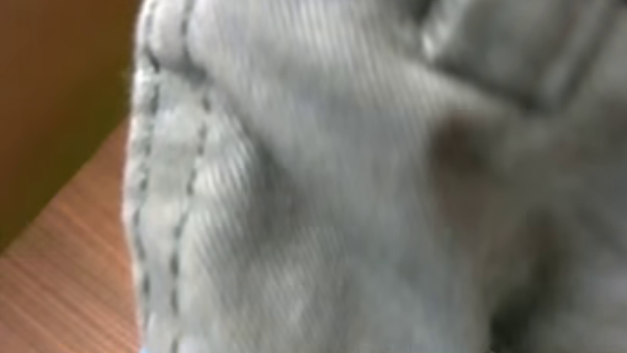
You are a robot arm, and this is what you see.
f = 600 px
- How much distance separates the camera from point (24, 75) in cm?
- 33.3 centimetres
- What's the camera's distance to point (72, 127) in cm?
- 36.7 centimetres
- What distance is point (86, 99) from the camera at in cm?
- 36.8 centimetres
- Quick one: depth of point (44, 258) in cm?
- 35.2 centimetres
